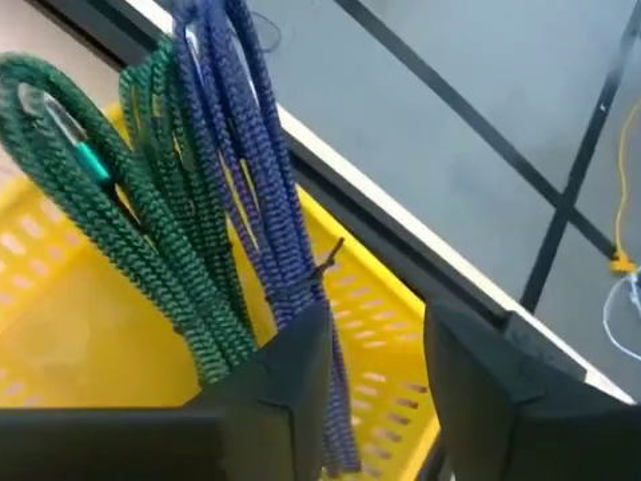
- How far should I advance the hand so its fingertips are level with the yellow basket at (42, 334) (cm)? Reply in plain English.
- The along-axis distance from the fingertips to the yellow basket works out to 3.8 cm.
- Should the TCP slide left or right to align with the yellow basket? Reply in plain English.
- In this image, the yellow basket sits on the gripper's left.
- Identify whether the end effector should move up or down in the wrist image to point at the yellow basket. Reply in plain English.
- For pointing at the yellow basket, the required shift in the wrist image is down.
